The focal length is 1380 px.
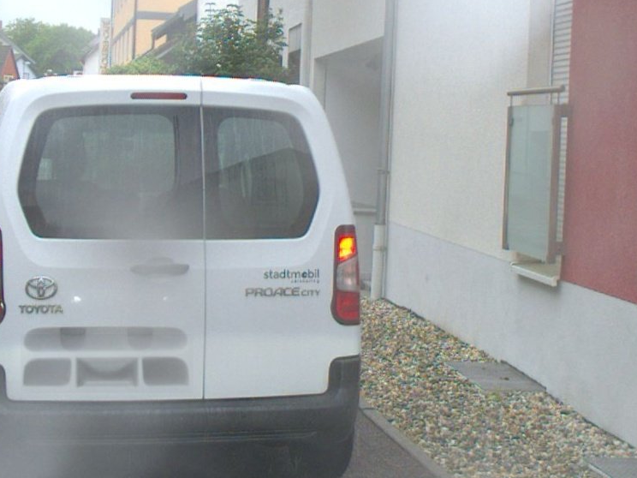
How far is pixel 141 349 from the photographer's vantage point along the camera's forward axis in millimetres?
5688

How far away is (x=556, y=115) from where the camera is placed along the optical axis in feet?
27.6

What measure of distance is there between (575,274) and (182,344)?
352cm

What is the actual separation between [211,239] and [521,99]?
443 cm

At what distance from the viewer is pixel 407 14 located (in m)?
13.6

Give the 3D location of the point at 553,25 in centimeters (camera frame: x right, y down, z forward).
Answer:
(161, -140, 948)

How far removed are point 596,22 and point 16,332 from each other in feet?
13.8

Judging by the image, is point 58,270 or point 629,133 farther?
point 629,133

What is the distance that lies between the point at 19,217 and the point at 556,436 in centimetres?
352

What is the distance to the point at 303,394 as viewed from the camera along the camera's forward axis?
5899 mm

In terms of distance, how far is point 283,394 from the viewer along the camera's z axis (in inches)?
231

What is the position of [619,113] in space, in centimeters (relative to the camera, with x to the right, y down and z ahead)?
(170, -68, 788)

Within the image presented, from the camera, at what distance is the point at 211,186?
18.8 feet

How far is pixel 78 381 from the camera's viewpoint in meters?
5.66

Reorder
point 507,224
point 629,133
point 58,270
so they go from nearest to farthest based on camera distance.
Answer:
point 58,270
point 629,133
point 507,224

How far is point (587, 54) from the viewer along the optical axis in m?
8.39

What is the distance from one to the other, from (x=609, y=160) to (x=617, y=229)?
1.32ft

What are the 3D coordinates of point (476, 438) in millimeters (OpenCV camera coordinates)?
(861, 1034, 7745)

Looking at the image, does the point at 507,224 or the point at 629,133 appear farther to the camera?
the point at 507,224

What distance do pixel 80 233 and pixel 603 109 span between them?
366cm

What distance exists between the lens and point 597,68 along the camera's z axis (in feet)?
26.9

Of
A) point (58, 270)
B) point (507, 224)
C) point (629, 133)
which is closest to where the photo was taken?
point (58, 270)

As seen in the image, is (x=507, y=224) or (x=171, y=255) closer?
(x=171, y=255)
